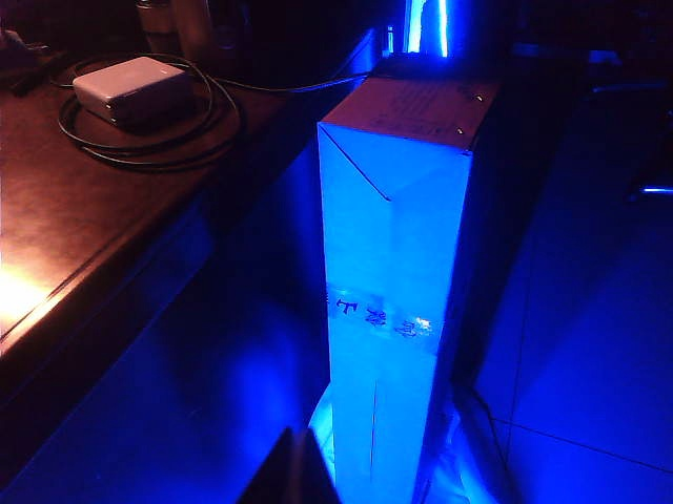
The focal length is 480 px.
### Give the depth of the tall blue-lit cardboard box near (394, 305) relative to the camera.
A) 42.5 cm
B) 91.6 cm
A) 42.5 cm

### distance from camera to the spot at (138, 452)?
A) 72.3 cm
B) 26.4 cm
C) 43.7 cm
D) 119.7 cm
C) 43.7 cm

### In this picture, how far from the camera is the spot at (177, 78)?
A) 43.6 cm
B) 20.8 cm
A) 43.6 cm

